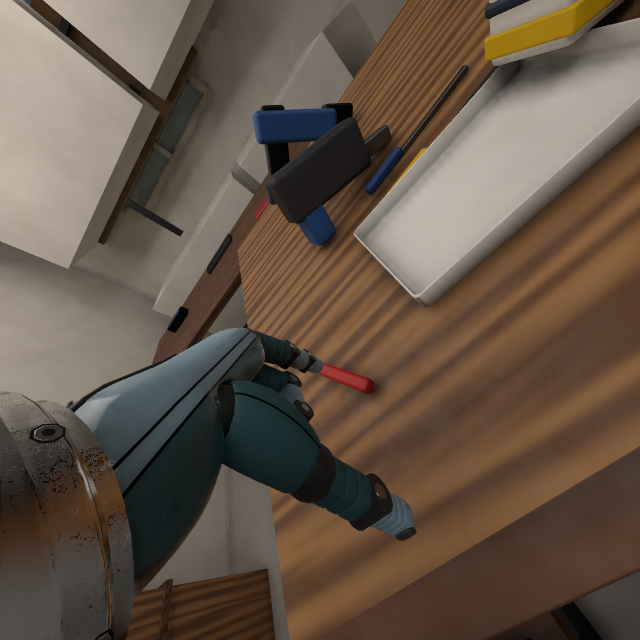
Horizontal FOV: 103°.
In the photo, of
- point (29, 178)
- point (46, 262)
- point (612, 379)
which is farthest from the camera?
point (46, 262)

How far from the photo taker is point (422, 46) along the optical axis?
592 mm

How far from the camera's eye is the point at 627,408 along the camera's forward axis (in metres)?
0.16

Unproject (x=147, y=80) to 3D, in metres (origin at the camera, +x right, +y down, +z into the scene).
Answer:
(-1.111, -1.543, 1.623)

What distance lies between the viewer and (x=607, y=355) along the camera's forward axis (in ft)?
0.56

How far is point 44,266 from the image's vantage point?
2.36 m

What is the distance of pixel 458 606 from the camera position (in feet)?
0.57

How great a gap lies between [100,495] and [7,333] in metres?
2.73

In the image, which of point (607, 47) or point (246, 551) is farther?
point (246, 551)

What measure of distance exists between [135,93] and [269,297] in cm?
249.5

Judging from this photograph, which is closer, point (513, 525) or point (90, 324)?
point (513, 525)

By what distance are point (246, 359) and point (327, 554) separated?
0.902 feet

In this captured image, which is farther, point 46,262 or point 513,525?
point 46,262

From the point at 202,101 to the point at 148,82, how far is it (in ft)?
2.21

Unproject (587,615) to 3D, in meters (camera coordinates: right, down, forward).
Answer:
(0.663, 0.732, 0.624)

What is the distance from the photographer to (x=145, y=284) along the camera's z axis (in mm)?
2919

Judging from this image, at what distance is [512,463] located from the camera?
0.18 m

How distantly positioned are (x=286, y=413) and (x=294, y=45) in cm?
322.4

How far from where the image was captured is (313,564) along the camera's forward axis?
261 mm

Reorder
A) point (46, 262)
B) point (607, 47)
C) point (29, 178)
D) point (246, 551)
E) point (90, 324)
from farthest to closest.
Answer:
point (46, 262) > point (90, 324) > point (29, 178) > point (246, 551) > point (607, 47)

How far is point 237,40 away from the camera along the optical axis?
2.08m

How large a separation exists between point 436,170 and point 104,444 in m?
0.46

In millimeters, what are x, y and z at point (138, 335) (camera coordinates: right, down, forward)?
(-1782, 152, 2474)
